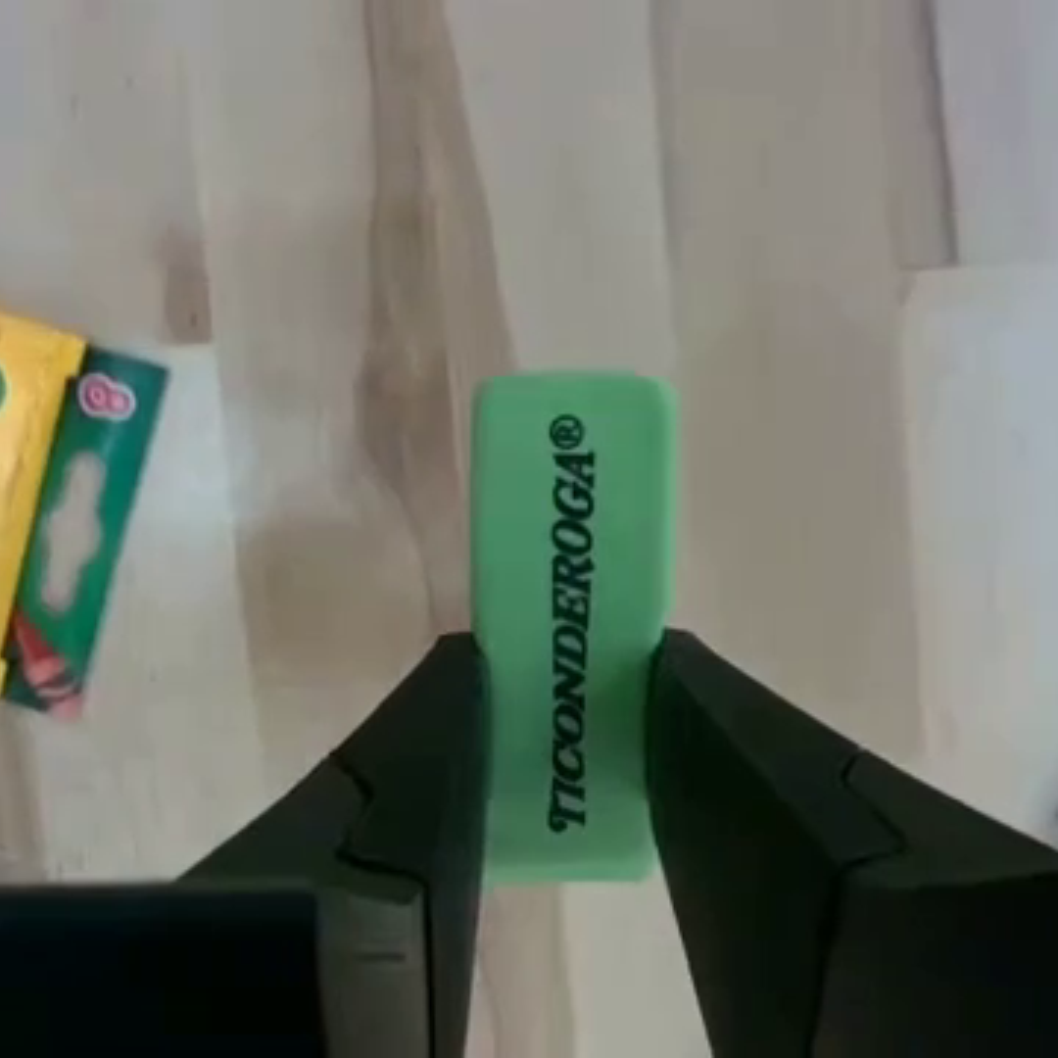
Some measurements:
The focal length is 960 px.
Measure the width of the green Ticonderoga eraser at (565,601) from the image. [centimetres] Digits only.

1.9

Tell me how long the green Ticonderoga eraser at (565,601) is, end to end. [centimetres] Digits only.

5.4

